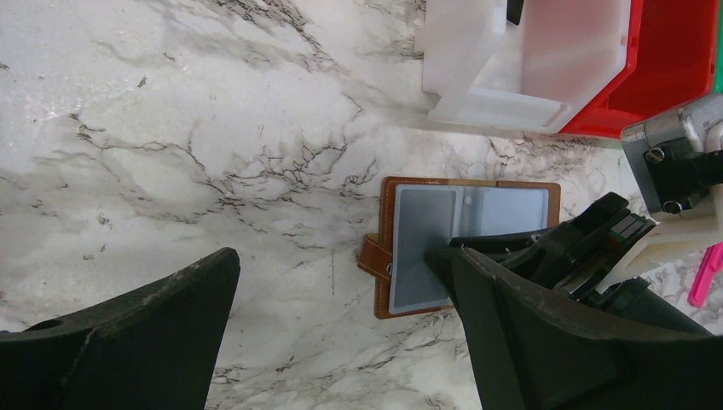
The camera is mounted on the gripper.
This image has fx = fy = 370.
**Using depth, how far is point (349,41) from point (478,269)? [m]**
roughly 0.183 m

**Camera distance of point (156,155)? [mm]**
199 mm, roughly.

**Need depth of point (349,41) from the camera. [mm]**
The camera is 240 mm from point (349,41).

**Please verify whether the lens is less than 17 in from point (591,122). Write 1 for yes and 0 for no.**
1

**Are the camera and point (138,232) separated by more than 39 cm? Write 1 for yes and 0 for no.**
0

